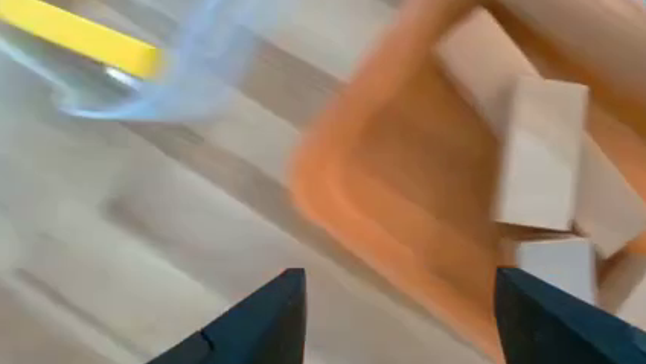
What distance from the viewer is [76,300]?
248 mm

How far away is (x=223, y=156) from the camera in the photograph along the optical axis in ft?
0.80

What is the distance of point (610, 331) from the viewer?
0.07 m

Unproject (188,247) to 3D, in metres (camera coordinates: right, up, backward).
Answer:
(-0.065, -0.032, -0.244)

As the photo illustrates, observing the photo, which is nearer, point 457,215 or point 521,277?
point 521,277

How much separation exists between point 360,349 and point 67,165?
0.17 metres

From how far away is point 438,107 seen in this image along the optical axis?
23.4 centimetres

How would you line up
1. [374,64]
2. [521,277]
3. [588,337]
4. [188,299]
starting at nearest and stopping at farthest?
[588,337], [521,277], [374,64], [188,299]

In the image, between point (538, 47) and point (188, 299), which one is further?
point (188, 299)

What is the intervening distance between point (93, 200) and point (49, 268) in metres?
0.04

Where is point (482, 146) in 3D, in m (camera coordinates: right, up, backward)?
(0.076, 0.017, -0.232)

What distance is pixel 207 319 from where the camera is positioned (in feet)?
0.79

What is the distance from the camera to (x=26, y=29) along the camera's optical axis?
224 mm

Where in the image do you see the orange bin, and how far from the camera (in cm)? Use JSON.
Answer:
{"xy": [366, 188], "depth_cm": 23.7}

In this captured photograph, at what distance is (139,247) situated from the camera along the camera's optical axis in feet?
0.81

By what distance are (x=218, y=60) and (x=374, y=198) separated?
0.10 meters

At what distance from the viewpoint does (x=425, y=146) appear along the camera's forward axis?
234 mm

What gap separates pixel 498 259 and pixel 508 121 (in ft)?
0.22
